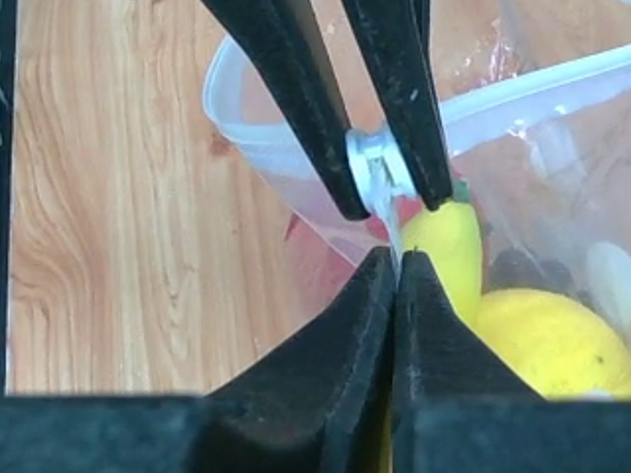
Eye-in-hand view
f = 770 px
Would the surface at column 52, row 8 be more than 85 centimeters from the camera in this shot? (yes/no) No
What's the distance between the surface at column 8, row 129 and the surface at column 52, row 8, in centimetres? Around 9.8 centimeters
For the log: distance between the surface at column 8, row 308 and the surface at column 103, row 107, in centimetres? Around 13.4 centimeters
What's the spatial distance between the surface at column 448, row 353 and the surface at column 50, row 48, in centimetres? Around 47.1 centimeters
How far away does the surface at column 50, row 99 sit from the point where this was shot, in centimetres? Around 48.5 centimeters
